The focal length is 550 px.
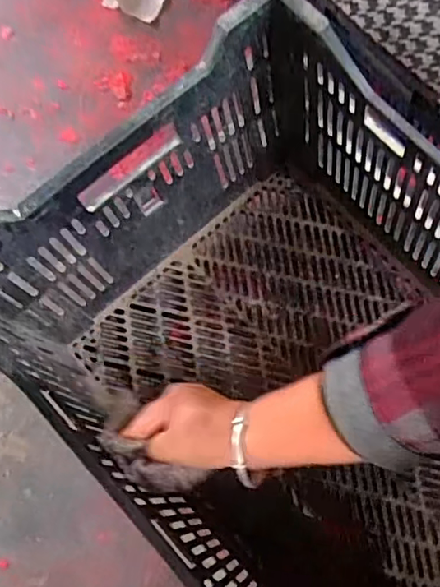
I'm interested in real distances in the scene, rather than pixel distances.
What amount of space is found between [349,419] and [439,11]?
36.0 centimetres

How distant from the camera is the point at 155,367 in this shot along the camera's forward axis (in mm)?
657

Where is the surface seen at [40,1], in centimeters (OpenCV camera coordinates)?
(-23.8, -39.4, 92.0)

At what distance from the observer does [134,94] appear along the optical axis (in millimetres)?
841

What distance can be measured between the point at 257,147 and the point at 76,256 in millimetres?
240

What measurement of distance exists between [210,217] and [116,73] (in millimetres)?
270

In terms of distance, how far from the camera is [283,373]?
62.5cm

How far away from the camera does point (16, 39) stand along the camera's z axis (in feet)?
2.933

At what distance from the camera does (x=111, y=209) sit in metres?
0.581

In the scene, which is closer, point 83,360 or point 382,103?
point 382,103

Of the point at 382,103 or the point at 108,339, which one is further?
the point at 108,339

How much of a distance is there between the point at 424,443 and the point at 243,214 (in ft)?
1.469

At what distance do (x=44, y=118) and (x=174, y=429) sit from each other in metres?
0.556

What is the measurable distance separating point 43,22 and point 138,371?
0.533 meters

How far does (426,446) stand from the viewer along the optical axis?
31.7cm

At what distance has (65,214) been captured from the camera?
0.542 m

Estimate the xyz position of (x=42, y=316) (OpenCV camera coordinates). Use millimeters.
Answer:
(-181, 34, 624)

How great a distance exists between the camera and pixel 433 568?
0.518m

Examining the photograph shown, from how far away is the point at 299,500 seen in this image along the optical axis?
0.564m

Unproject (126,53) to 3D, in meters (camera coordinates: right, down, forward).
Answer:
(-0.115, -0.311, 0.855)
